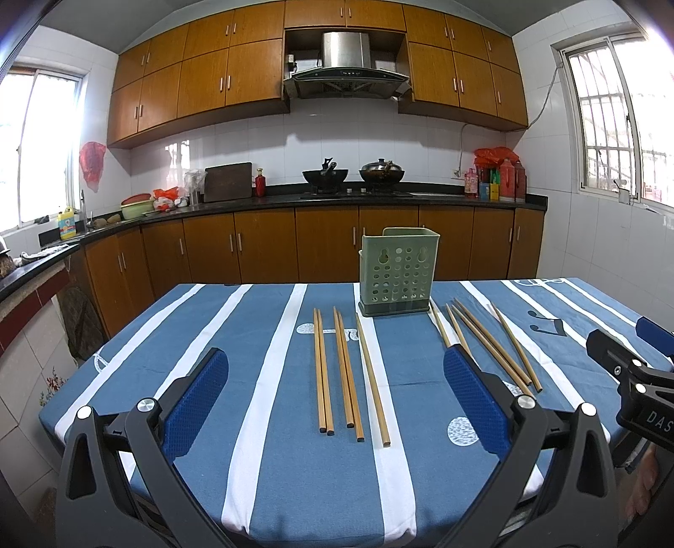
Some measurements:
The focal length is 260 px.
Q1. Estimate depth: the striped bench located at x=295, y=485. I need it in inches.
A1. It's 6.4 inches away.

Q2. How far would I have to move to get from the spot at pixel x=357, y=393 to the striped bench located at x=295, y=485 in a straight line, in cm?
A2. The distance is about 13.3 centimetres.

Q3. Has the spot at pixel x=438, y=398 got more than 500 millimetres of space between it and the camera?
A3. No.

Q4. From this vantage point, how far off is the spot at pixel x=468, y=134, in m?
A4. That's 1.866 metres.

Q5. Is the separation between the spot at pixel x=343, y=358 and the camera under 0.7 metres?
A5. Yes.

